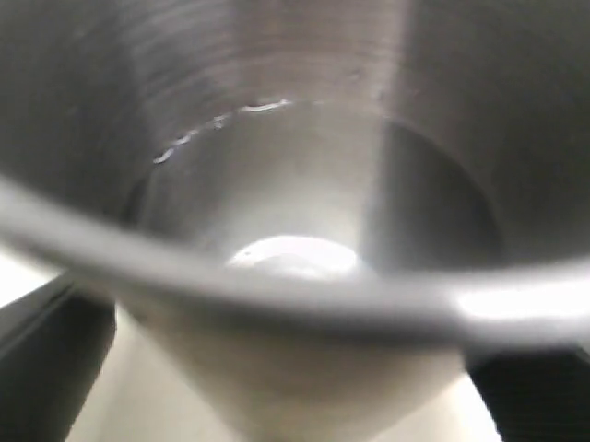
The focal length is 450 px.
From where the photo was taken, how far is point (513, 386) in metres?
0.095

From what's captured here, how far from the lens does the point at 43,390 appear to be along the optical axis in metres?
0.089

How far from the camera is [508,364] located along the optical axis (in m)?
0.098

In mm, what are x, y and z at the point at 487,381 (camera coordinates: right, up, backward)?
(45, -42, -106)

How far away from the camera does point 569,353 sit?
8.0 cm

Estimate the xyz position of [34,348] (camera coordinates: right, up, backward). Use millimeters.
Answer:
(-48, -28, -85)

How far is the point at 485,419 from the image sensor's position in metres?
0.130

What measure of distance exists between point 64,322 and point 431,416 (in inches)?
4.01

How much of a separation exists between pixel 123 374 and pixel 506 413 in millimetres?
107

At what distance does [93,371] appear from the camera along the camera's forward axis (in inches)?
4.32

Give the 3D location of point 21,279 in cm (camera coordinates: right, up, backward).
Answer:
(-9.6, -2.8, -16.2)

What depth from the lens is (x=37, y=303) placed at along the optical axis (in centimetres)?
9.0

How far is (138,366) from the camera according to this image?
5.62 inches

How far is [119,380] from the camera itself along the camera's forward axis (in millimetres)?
140
